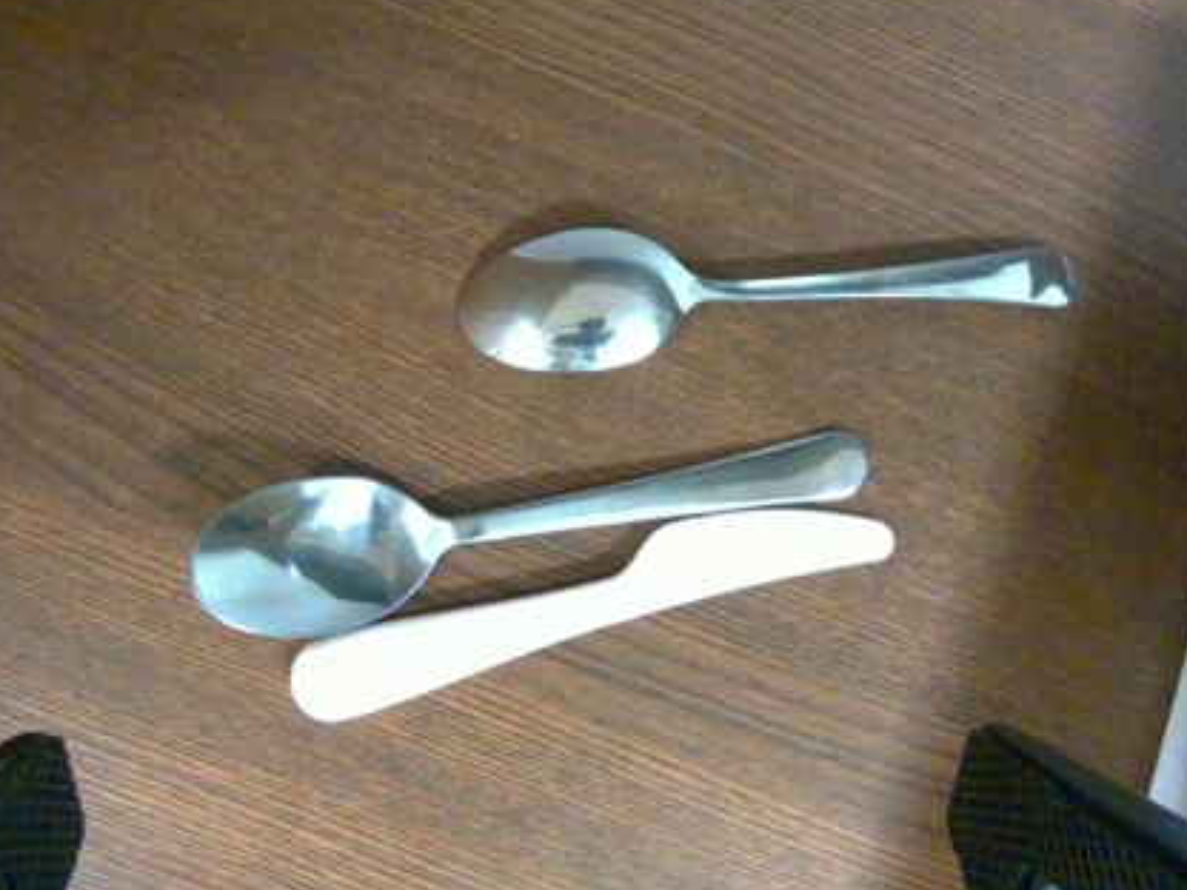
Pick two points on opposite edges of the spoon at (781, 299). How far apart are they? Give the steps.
Physical size ≈ 18.9 cm
Endpoints: (463, 299), (1068, 299)
Size in the image = 1068 - 463 = 605 px
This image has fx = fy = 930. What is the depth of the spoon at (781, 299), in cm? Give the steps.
Distance from the camera = focal length · physical size / size in the image = 930 · 18.9 / 605 = 29.1 cm
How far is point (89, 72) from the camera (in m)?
0.273
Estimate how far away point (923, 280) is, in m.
0.284
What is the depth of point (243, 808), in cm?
24.9
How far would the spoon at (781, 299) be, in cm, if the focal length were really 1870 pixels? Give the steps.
Distance from the camera = focal length · physical size / size in the image = 1870 · 18.9 / 605 = 58.4 cm
